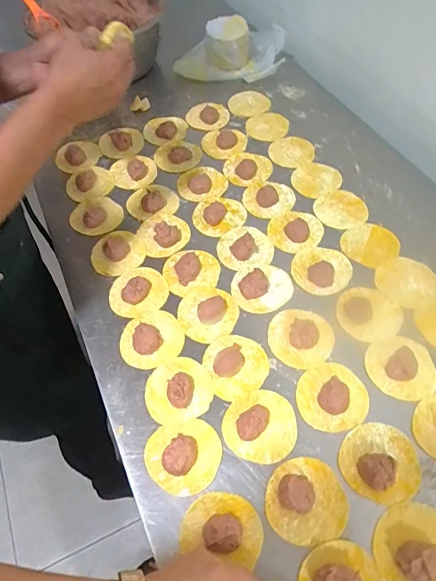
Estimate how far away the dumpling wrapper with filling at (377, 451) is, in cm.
44.1
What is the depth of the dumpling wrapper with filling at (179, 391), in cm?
49.5
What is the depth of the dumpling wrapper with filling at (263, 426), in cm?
46.7
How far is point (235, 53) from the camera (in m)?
0.826
